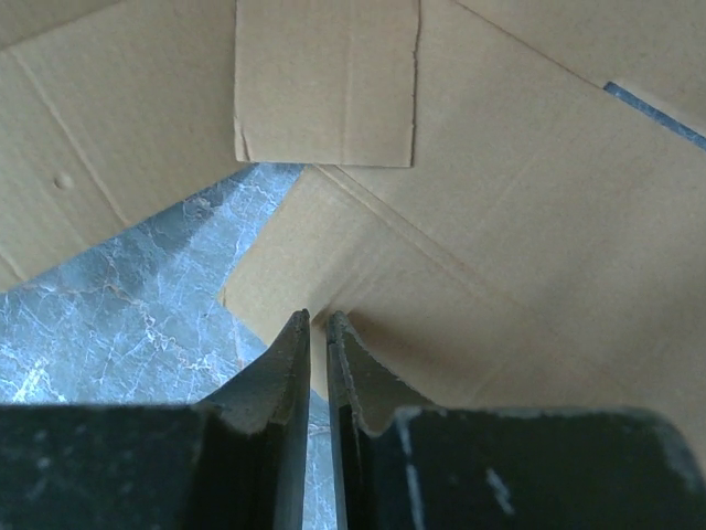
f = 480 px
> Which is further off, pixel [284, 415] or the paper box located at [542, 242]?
the paper box located at [542, 242]
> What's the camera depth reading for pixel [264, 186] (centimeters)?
16.2 cm
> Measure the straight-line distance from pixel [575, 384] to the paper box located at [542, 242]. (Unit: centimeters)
4.2 cm
